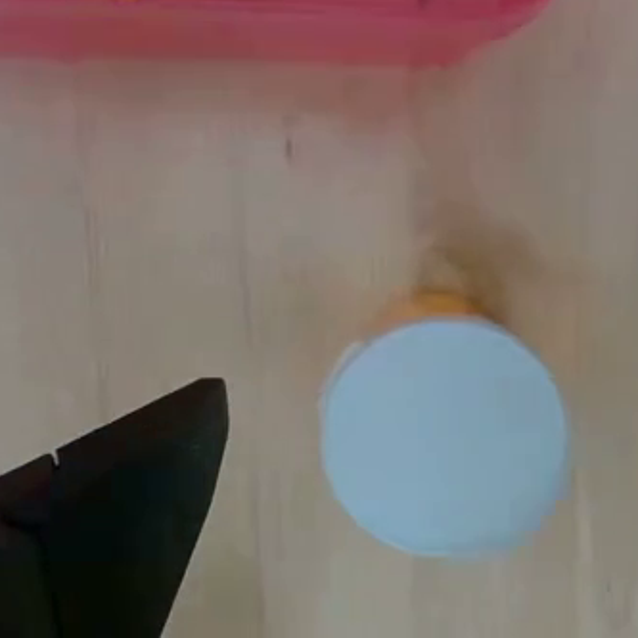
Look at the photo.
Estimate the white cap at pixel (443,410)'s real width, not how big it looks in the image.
Approx. 4.5cm
